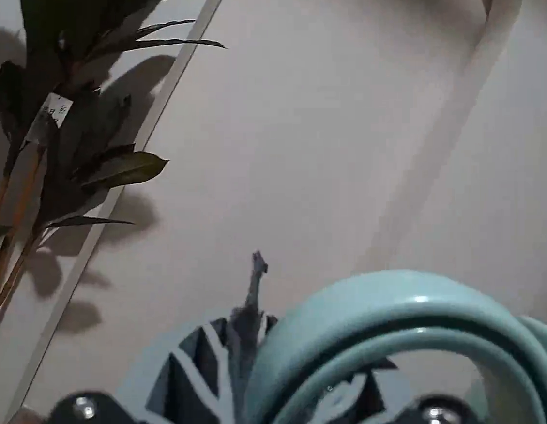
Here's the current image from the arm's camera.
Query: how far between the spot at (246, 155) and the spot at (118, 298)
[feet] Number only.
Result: 2.1
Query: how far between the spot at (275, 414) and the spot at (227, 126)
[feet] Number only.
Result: 4.8
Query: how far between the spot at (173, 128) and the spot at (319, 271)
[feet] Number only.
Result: 2.2
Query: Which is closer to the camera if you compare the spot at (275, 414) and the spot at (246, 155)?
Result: spot at (275, 414)
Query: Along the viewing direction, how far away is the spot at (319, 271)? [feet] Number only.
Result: 5.3
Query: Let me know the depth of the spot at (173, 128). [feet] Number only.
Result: 5.0
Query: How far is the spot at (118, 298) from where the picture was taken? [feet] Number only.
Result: 5.1
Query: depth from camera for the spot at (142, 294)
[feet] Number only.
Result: 5.1
